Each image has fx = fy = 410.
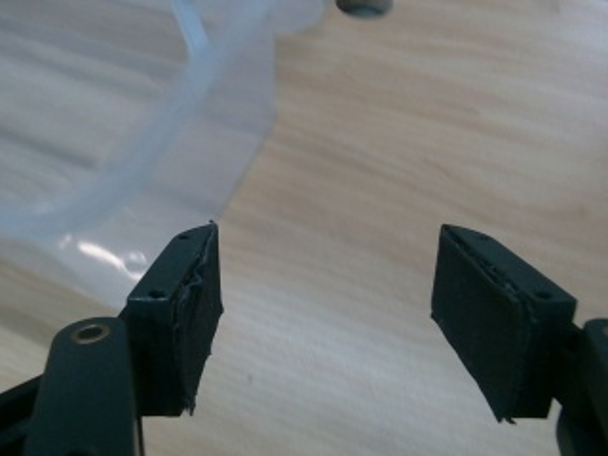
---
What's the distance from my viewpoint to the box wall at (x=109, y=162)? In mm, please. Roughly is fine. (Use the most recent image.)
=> 257 millimeters
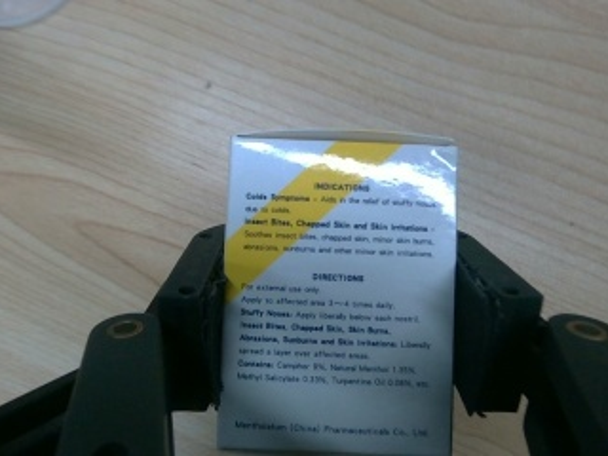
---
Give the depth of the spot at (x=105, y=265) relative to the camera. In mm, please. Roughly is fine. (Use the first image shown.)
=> 222 millimeters
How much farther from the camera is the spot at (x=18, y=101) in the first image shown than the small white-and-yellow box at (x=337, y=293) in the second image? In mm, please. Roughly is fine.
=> 199 millimeters
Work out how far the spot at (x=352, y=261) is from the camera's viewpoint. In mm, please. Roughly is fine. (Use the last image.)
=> 84 millimeters
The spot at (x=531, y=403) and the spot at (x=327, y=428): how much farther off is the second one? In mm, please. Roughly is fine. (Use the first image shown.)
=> 111 millimeters
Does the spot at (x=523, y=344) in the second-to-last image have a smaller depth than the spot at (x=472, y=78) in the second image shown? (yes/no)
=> yes
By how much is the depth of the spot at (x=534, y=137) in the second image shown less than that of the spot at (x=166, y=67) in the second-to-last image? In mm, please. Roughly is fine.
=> 164 millimeters
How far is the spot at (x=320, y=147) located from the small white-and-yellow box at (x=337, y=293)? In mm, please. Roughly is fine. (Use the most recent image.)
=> 30 millimeters
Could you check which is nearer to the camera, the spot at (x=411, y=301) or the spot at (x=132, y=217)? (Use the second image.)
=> the spot at (x=411, y=301)
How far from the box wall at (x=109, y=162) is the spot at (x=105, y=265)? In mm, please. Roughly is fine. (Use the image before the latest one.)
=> 73 millimeters
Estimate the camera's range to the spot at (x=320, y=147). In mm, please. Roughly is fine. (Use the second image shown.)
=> 86 millimeters
